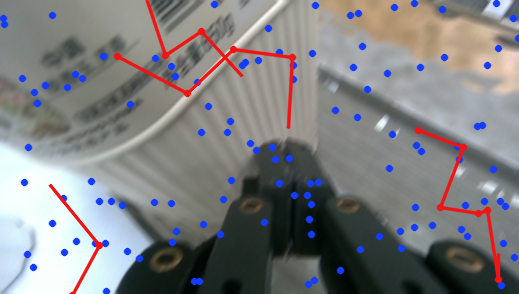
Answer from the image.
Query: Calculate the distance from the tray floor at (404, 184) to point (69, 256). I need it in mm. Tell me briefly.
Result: The segment joining the tray floor at (404, 184) and point (69, 256) has a length of 215 millimeters.
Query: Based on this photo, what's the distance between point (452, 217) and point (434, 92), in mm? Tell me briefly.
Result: The direct distance between point (452, 217) and point (434, 92) works out to 71 millimeters.
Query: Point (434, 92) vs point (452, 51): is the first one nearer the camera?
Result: nope
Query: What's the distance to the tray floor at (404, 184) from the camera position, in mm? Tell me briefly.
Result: The distance between the lens and the tray floor at (404, 184) is 158 millimeters.
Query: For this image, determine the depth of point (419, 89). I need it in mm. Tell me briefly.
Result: The estimated depth of point (419, 89) from the camera is 160 millimeters.
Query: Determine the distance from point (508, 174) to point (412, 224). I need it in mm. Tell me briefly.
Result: In the real scene, point (508, 174) and point (412, 224) are separated by 64 millimeters, point to point.
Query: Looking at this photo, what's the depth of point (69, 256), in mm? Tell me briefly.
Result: The distance from the camera to point (69, 256) is 170 millimeters.
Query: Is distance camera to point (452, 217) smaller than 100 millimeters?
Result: nope
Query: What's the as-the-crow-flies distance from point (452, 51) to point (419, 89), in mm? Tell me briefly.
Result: From point (452, 51) to point (419, 89) it is 34 millimeters.
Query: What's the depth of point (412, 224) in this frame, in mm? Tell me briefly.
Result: Point (412, 224) is at a depth of 147 millimeters.
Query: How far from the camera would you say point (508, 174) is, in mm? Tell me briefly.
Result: In camera coordinates, point (508, 174) has a depth of 151 millimeters.
